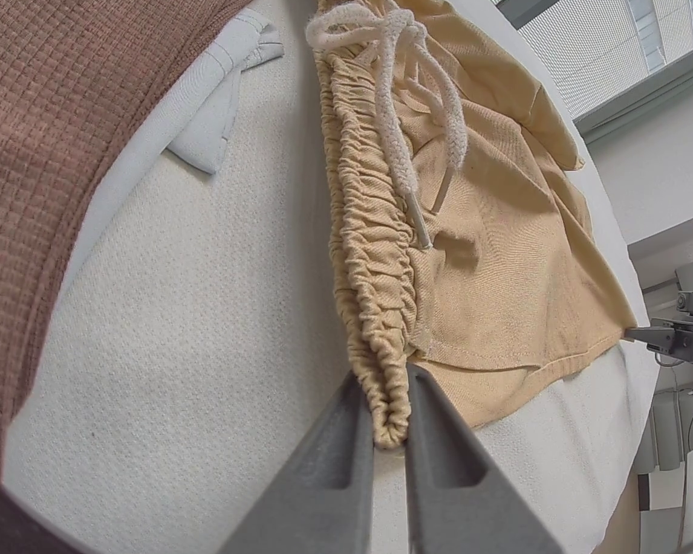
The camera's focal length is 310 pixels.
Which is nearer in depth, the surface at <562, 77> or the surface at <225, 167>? Looking at the surface at <562, 77> and the surface at <225, 167>, what sits nearer the lens is the surface at <225, 167>.
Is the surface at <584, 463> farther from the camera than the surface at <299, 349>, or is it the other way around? For the surface at <584, 463> versus the surface at <299, 349>, the deeper object is the surface at <584, 463>.
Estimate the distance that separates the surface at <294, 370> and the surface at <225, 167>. The estimated distance from the surface at <225, 167> to the surface at <294, 370> is 0.068 m.
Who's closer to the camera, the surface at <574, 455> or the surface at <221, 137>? Between the surface at <574, 455> and the surface at <221, 137>, the one that comes first in depth is the surface at <221, 137>.
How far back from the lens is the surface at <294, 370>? The surface at <294, 370> sits 0.096 m from the camera.
